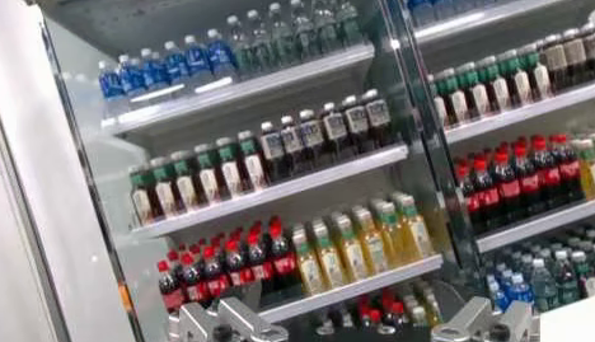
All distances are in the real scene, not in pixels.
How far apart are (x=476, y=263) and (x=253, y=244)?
0.67 meters

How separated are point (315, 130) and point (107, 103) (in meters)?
0.65

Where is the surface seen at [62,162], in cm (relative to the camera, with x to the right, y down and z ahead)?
(-103.3, -3.7, 191.1)

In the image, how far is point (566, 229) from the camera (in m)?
1.50

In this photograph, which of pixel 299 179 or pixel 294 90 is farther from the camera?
pixel 294 90

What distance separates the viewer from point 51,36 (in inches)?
47.75

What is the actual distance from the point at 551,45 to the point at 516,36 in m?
0.23

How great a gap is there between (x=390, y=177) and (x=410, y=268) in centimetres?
42.8

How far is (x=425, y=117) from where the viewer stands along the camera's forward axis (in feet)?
3.96

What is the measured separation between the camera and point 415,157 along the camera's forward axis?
1.27 metres

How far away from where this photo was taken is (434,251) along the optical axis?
50.92 inches

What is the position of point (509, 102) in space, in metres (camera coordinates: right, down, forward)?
(0.703, -0.227, 1.355)

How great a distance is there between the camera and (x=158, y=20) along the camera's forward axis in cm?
145.4

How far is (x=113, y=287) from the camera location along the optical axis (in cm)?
189.7

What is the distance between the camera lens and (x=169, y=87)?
133.9 centimetres

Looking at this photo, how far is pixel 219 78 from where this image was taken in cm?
134.8

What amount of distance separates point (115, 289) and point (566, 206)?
72.21 inches

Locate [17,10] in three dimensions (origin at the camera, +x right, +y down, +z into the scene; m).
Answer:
(-1.221, -0.697, 1.922)

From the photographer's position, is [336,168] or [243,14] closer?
[336,168]

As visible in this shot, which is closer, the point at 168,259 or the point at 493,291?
the point at 493,291

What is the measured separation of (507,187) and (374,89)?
1.779ft
